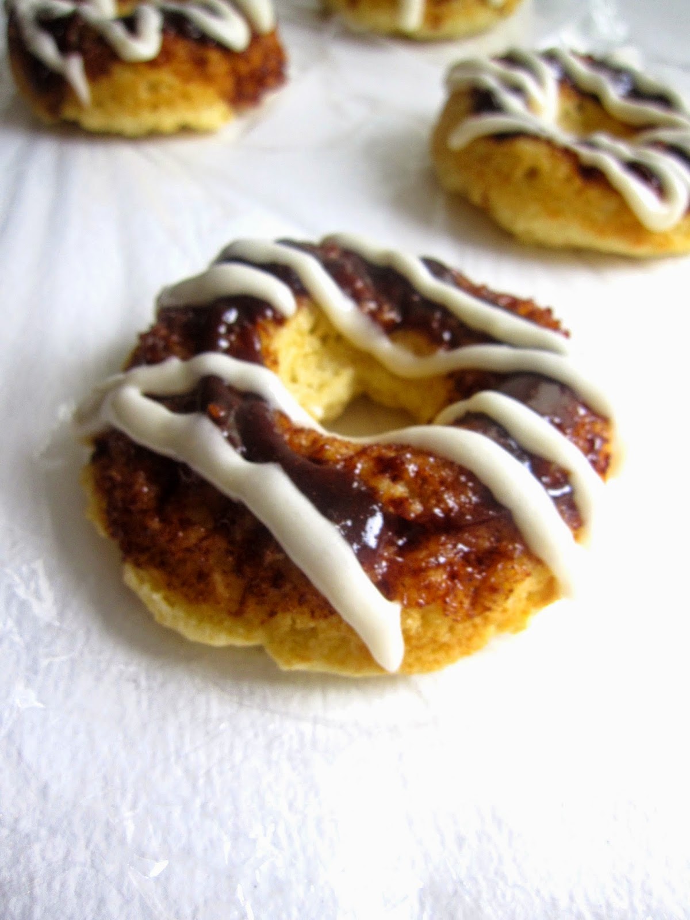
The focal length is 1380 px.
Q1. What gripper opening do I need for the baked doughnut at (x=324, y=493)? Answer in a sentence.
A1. To fit around the baked doughnut at (x=324, y=493), the fingers should spread 8 centimetres.

